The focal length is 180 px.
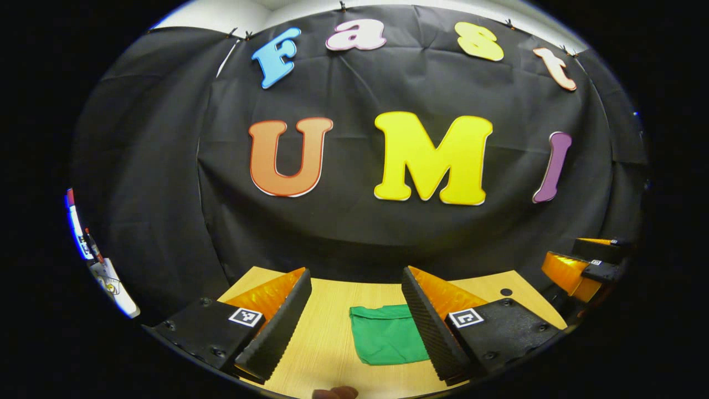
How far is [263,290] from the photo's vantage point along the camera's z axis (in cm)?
9.7
